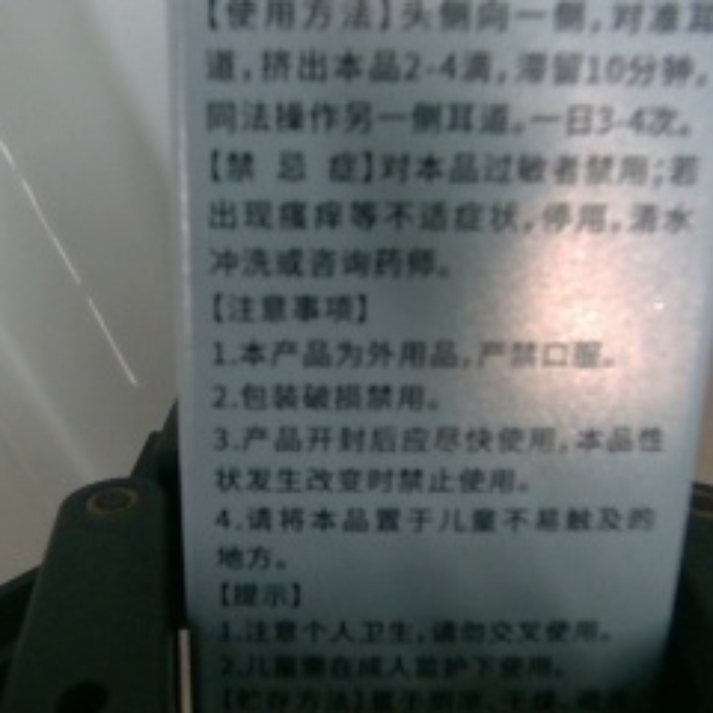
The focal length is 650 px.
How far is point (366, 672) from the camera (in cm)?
6.6
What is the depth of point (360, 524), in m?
0.061
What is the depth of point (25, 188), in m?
0.143
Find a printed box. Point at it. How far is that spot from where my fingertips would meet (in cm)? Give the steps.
Where the fingertips would meet: at (358, 405), depth: about 11.2 cm
Printed box: at (438, 372), depth: about 5.8 cm
Forward = object depth - fingertip depth = 5.8 - 11.2 = -5.4 cm
Right of the fingertips: about 0.3 cm
Down from the fingertips: about -0.7 cm
Distance = sqrt(forward^2 + right^2 + down^2) = sqrt((-5.4)^2 + 0.3^2 + (-0.7)^2) = 5.5 cm
